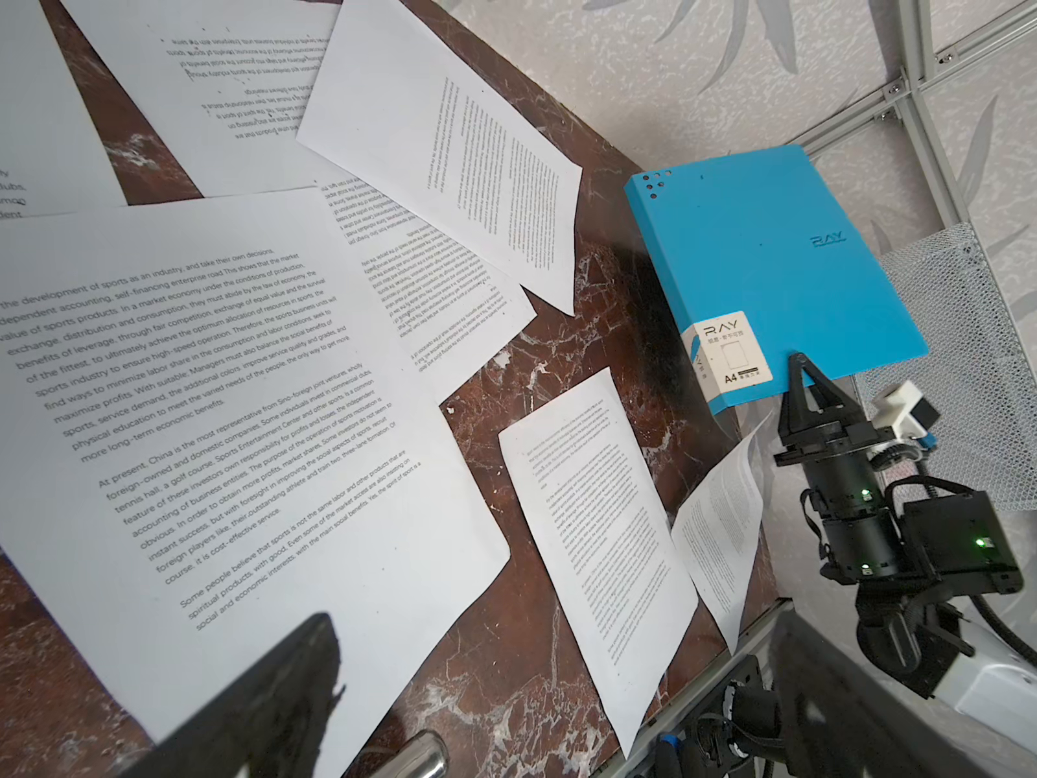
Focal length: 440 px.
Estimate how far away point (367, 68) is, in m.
0.37
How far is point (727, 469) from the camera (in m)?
0.70
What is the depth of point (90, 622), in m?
0.19
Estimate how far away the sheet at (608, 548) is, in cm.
43.4
